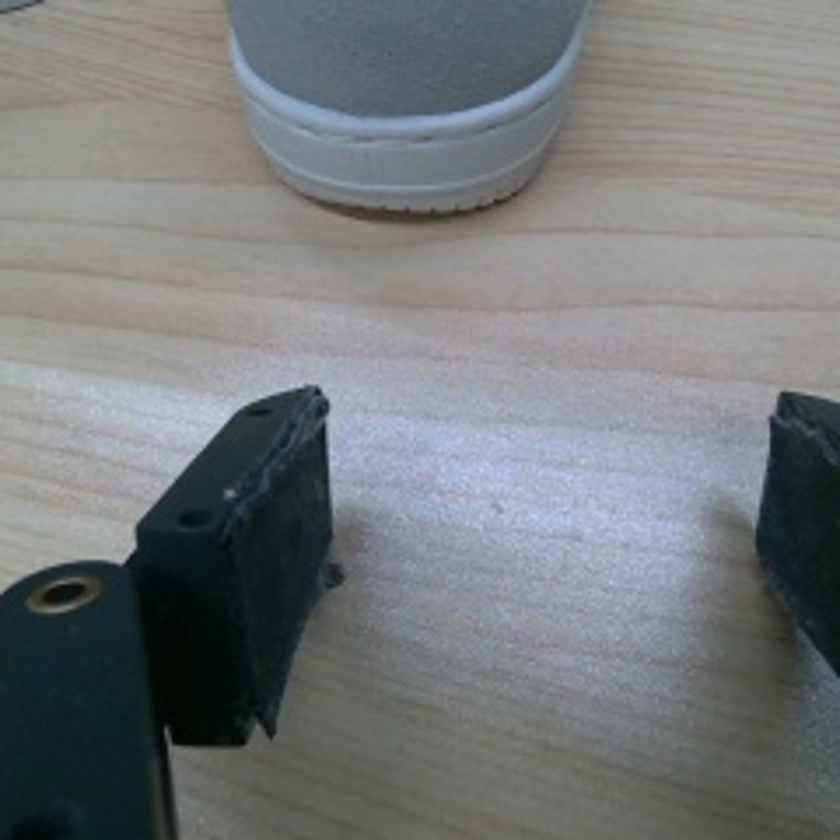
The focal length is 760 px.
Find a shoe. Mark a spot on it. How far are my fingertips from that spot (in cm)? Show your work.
Where the fingertips would meet: at (545, 463), depth ~ 11.2 cm
Shoe: at (407, 92), depth ~ 11.2 cm
Forward = object depth - fingertip depth = 11.2 - 11.2 = 0.0 cm
Right of the fingertips ~ -2.0 cm
Down from the fingertips ~ -5.5 cm
Total distance = sqrt(forward**2 + right**2 + down**2) = sqrt(0.0**2 + (-2.0)**2 + (-5.5)**2) = 5.9 cm
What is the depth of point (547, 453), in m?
0.11
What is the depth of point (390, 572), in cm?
10.4
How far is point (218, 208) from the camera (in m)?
0.14
